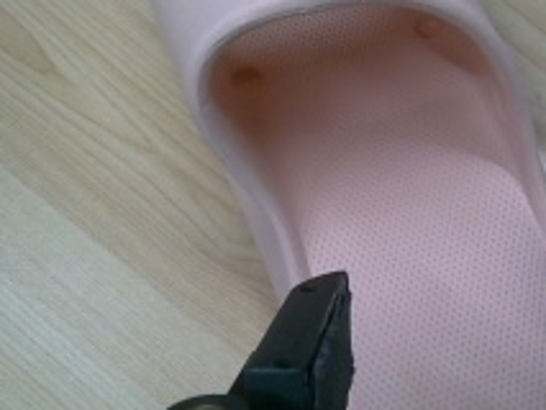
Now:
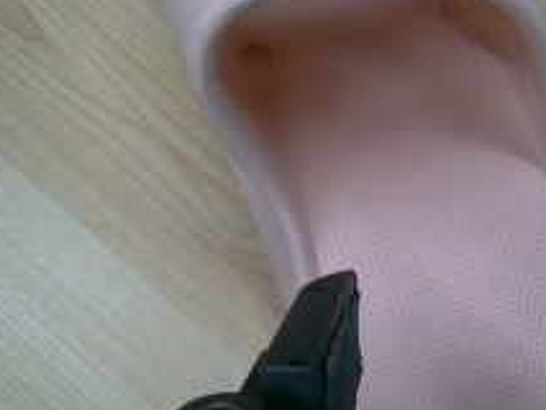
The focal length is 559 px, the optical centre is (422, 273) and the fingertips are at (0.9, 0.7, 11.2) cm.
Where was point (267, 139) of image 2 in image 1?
[259, 153]
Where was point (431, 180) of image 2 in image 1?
[410, 186]
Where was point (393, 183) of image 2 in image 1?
[375, 189]
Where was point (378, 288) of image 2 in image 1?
[368, 288]
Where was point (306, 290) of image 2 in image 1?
[296, 292]
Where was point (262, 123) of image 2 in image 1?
[254, 138]
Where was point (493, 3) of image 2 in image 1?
[453, 25]
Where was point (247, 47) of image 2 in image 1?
[239, 71]
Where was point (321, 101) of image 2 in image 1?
[307, 117]
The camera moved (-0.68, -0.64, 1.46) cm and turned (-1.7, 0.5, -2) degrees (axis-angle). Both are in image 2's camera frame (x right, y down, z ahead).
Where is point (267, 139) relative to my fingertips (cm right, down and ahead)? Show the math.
In image 1: (259, 153)
Lens distortion: small
Without the rotation = (259, 153) rotated by (1.7, -0.5, 2) degrees = (257, 129)
Disparity in x = 257 − 267 = -10 px
Pixels from centre = 257 − 422 = -165 px
Depth = (focal length × move right − pixels from centre × move ahead) ÷ disparity = (559 × (-0.68) − (-165) × 1.46) ÷ (-10) = (-380.12 − (-240.9)) ÷ (-10) = -139.22 ÷ (-10) = 13.9 cm
Right of the camera = (x − centre x) × depth ÷ focal length = (267 − 422) × 13.9 ÷ 559 = -3.9 cm
Down from the camera = (y − centre y) × depth ÷ focal length = (139 − 273) × 13.9 ÷ 559 = -3.3 cm
Offset = (right, down, depth) − fingertips = (-3.9, -3.3, 13.9) − (0.9, 0.7, 11.2) = (-4.8, -4.0, 2.7) cm
Would closing now pinch that exact spot? no
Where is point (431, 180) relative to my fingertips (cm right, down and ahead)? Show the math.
In image 1: (410, 186)
Lens distortion: small
Without the rotation = (410, 186) rotated by (1.7, -0.5, 2) degrees = (408, 168)
Disparity in x = 408 − 431 = -23 px
Pixels from centre = 408 − 422 = -14 px
Depth = (focal length × move right − pixels from centre × move ahead) ÷ disparity = (559 × (-0.68) − (-14) × 1.46) ÷ (-23) = (-380.12 − (-20.44)) ÷ (-23) = -359.68 ÷ (-23) = 15.6 cm
Right of the camera = (x − centre x) × depth ÷ focal length = (431 − 422) × 15.6 ÷ 559 = 0.3 cm
Down from the camera = (y − centre y) × depth ÷ focal length = (180 − 273) × 15.6 ÷ 559 = -2.6 cm
Offset = (right, down, depth) − fingertips = (0.3, -2.6, 15.6) − (0.9, 0.7, 11.2) = (-0.6, -3.3, 4.4) cm
Would closing now pinch that exact spot? no
